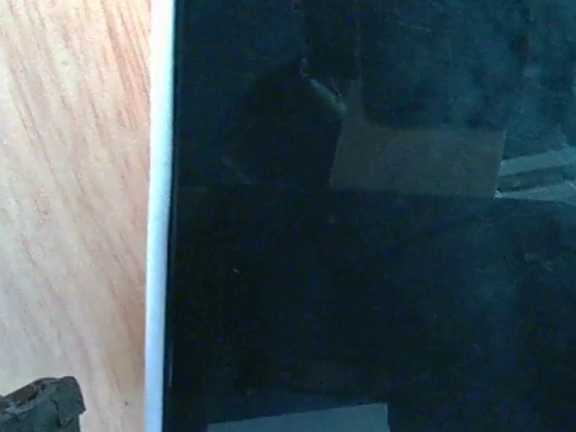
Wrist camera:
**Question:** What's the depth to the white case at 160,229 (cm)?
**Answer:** About 9.4 cm.

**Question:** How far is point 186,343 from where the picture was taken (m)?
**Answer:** 0.094 m from the camera.

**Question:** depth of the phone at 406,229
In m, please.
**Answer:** Close to 0.083 m.

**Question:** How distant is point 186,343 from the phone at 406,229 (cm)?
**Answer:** Just about 3.9 cm.

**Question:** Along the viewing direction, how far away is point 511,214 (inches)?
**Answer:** Estimated at 3.1 in.

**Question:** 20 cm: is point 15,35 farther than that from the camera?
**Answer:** no

